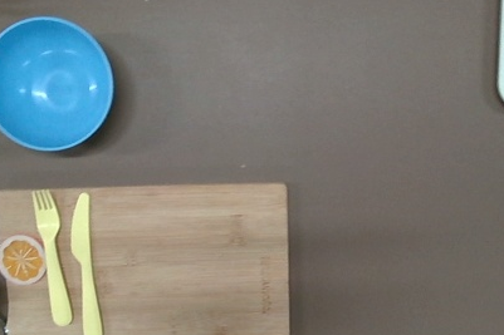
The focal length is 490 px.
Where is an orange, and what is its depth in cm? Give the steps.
Location: (19, 256)
Edge pixels: (21, 235), (21, 284)
Size in pixels = 284 - 235 = 49 px
Actual size ≈ 5.7 cm
Distance = focal length * actual size / size in pixels = 490 * 5.7 / 49 = 57.0 cm
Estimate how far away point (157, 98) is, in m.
0.552
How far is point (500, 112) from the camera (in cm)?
55.7
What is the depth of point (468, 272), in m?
0.576
